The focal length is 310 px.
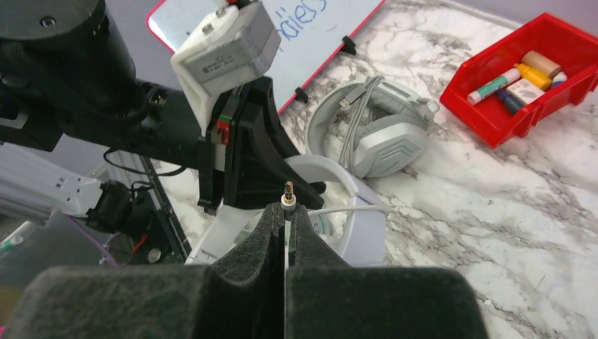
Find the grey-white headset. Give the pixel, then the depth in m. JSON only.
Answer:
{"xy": [381, 141], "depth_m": 0.424}

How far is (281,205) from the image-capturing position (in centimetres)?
13.6

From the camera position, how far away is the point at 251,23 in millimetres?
146

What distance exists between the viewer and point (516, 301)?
366 mm

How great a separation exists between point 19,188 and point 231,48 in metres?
0.46

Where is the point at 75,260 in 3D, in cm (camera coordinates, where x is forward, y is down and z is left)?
(67.8, 19.9, 50.5)

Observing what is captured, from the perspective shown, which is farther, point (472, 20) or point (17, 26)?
point (472, 20)

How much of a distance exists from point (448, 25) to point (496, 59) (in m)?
0.18

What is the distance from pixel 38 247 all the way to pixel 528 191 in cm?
102.8

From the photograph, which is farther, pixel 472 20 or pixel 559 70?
pixel 472 20

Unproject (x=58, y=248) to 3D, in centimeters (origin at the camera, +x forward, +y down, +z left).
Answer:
(71.7, 18.2, 57.3)

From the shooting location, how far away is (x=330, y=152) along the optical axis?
0.56 metres

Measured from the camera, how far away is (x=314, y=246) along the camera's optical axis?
0.09m

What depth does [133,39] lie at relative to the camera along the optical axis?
68.2cm

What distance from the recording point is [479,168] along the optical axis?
17.85 inches

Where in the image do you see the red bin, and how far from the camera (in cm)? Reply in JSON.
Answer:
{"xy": [493, 116], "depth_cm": 47.8}

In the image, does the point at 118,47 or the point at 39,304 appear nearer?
the point at 39,304

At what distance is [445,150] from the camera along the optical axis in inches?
19.15

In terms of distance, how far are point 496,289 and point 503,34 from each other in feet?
1.46
